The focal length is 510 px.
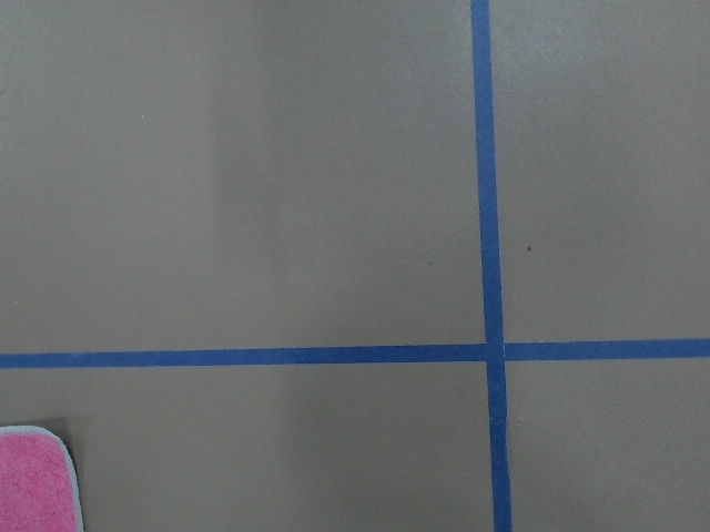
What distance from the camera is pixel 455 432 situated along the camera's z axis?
0.965 feet

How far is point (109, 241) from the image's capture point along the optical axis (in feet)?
1.106

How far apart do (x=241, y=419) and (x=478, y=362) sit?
0.150 metres

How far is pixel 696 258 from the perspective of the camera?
269 mm

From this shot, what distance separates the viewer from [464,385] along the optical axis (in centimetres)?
29.3

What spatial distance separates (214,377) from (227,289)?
5.6 cm

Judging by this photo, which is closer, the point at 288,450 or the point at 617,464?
the point at 617,464

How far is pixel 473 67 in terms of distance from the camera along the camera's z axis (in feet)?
0.956

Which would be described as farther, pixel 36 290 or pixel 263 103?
pixel 36 290

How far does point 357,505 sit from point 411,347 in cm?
10.1

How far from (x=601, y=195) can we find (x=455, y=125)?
89mm

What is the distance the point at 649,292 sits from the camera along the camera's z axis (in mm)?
274

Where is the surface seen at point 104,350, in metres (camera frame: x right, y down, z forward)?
(-0.165, 0.057, 0.337)

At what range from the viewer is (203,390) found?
12.75 inches

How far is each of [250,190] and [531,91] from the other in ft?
0.572

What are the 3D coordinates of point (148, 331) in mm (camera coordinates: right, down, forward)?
(-134, 44, 331)

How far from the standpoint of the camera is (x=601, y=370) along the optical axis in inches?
10.97

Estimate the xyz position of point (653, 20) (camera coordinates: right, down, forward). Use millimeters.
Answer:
(160, -131, 272)

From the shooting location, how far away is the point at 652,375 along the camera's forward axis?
0.274 metres

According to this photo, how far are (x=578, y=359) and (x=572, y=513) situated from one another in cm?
8.6
